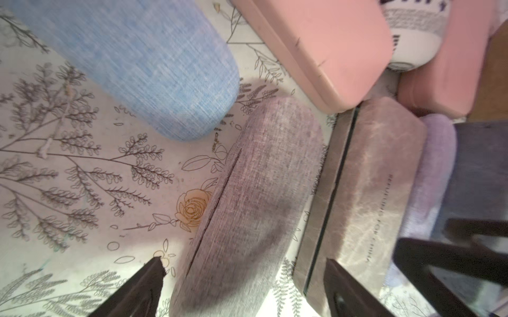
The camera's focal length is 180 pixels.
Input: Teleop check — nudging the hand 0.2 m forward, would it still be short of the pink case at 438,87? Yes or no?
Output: No.
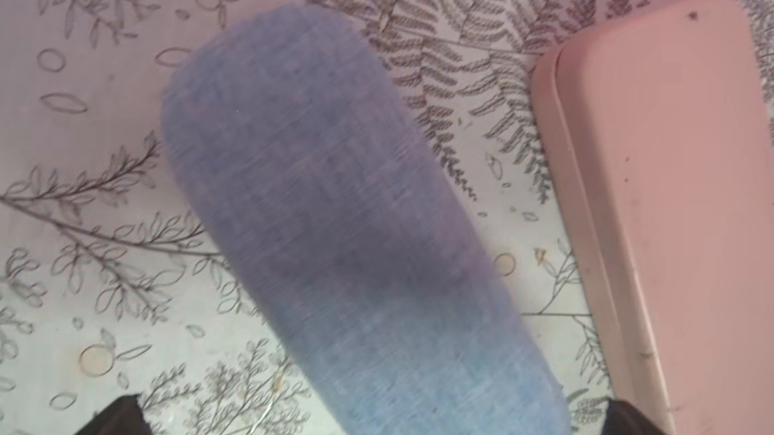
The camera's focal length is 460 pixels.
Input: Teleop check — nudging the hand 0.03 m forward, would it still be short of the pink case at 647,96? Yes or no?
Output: Yes.
